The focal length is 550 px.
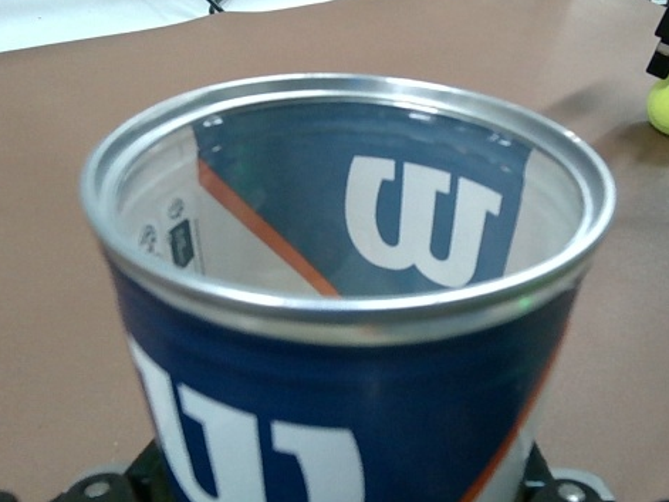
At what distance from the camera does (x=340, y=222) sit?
5.51 inches

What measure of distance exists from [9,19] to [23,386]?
0.473 meters

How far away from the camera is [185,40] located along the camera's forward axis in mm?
584

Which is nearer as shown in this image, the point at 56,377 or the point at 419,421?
the point at 419,421

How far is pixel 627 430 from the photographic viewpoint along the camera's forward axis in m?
0.287

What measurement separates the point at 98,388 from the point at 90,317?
48mm

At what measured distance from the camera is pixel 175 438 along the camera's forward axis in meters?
0.091

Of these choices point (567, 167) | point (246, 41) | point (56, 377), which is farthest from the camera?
point (246, 41)

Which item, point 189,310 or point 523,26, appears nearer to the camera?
point 189,310

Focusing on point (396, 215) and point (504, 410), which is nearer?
point (504, 410)

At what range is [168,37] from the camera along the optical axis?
1.913 feet

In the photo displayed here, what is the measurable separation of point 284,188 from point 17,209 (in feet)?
1.013

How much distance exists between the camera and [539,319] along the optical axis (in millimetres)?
80

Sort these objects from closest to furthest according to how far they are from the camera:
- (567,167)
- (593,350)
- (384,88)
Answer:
(567,167)
(384,88)
(593,350)

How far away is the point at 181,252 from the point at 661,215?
44.3cm

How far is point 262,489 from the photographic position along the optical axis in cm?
8.5

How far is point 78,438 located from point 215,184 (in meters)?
0.198

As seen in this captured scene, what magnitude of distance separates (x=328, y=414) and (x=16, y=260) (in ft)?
1.072

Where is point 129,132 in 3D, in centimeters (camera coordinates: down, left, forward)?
(-2.2, 3.8, 10.7)

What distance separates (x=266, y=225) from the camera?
0.443 feet

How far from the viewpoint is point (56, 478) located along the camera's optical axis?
253 mm

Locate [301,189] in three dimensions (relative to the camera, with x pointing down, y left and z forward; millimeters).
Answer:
(-15, 8, 135)

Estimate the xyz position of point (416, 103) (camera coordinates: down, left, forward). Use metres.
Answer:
(-0.035, -0.019, 0.127)
